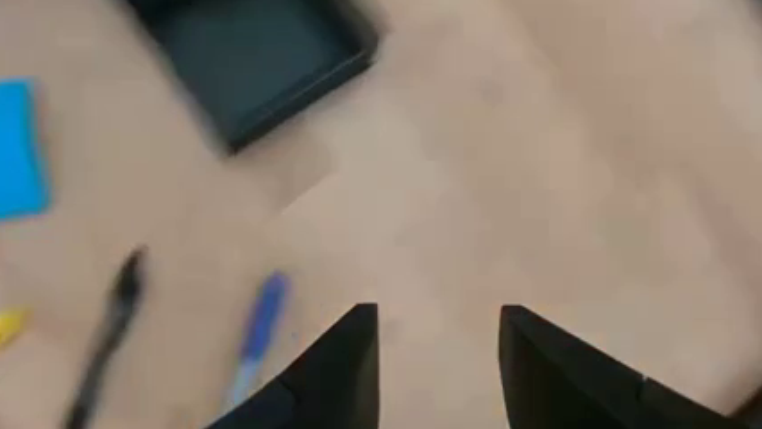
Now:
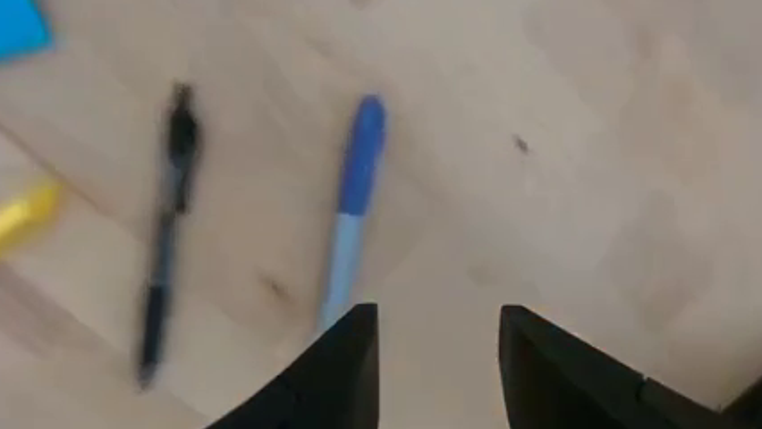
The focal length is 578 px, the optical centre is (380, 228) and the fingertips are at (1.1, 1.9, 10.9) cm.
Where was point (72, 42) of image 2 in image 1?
[61, 210]
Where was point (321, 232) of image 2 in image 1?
[223, 374]
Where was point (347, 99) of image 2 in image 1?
[260, 274]
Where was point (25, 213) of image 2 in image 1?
out of view
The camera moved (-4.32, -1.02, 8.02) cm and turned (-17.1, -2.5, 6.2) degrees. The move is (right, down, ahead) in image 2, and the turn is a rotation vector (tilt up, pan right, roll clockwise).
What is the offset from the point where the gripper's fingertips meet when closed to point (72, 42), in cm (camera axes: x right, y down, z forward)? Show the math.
Match in image 1: (61, 210)
Lens distortion: small, but the parallax is too slight for a reliable depth
Depth by eye ~ 23.3 cm
Right of the camera = (x - centre x) * depth / focal length = (72 - 380) * 23.3 / 578 = -12.4 cm
Down from the camera = (y - centre y) * depth / focal length = (42 - 228) * 23.3 / 578 = -7.5 cm
Offset = (right, down, depth) - fingertips = (-12.4, -7.5, 23.3) - (1.1, 1.9, 10.9) = (-13.5, -9.4, 12.4) cm
Between the fingers? no
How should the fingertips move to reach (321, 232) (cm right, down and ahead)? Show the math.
Match in image 1: (223, 374)
Lens distortion: small
With the camera's turn undone = (223, 374) rotated by (17.1, 2.5, -6.2) degrees = (261, 212)
Disparity in x = 261 - 321 = -60 px
Pixels from centre = 261 - 380 = -119 px
Depth = (focal length * move right - pixels from centre * move ahead) / disparity = (578 * (-4.32) - (-119) * 8.02) / (-60) = (-2496.96 - (-954.38)) / (-60) = -1542.58 / (-60) = 25.7 cm
Right of the camera = (x - centre x) * depth / focal length = (321 - 380) * 25.7 / 578 = -2.6 cm
Down from the camera = (y - centre y) * depth / focal length = (232 - 228) * 25.7 / 578 = 0.2 cm
Offset = (right, down, depth) - fingertips = (-2.6, 0.2, 25.7) - (1.1, 1.9, 10.9) = (-3.7, -1.7, 14.8) cm
Between the fingers? no
